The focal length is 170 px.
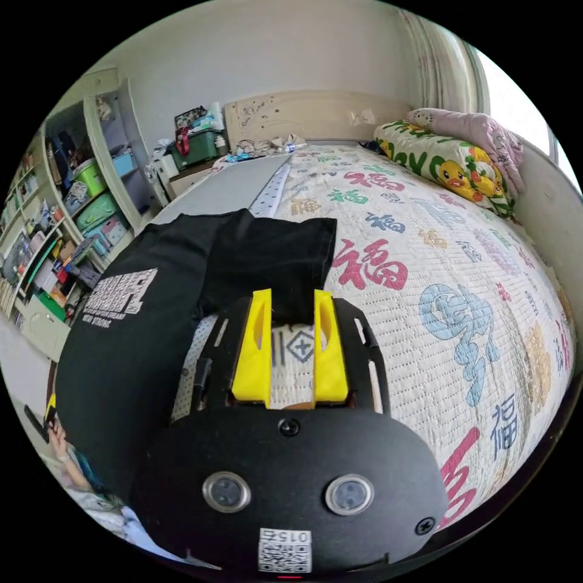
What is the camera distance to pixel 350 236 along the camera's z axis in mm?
295

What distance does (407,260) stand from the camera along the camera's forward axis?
24.5 cm

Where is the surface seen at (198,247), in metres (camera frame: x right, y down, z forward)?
(-0.182, -0.094, 0.298)

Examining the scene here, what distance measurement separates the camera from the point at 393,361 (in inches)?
6.52

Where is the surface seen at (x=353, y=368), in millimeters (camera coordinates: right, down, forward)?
(27, 31, 67)

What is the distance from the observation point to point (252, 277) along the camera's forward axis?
9.36 inches

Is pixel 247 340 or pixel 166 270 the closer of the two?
pixel 247 340

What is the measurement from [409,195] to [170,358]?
0.702m

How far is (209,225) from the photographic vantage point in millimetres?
356

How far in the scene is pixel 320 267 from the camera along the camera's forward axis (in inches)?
9.18

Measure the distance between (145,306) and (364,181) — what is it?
689 mm

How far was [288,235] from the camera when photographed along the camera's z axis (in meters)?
0.292

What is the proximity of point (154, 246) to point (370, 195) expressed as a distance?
1.980 feet

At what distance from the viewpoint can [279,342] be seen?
7.70 inches

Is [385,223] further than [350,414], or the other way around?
[385,223]

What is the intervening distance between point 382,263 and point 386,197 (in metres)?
0.299

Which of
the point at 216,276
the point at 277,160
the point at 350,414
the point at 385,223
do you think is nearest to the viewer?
the point at 350,414

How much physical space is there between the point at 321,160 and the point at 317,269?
2.950 feet

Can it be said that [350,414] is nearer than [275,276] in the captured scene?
Yes

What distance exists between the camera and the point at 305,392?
0.160 m

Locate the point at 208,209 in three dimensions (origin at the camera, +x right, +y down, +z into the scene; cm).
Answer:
(-25.5, -26.3, 45.4)

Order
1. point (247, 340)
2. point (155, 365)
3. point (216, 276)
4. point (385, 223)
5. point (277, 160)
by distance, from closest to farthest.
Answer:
point (247, 340), point (155, 365), point (216, 276), point (385, 223), point (277, 160)

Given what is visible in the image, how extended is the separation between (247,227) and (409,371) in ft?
1.184
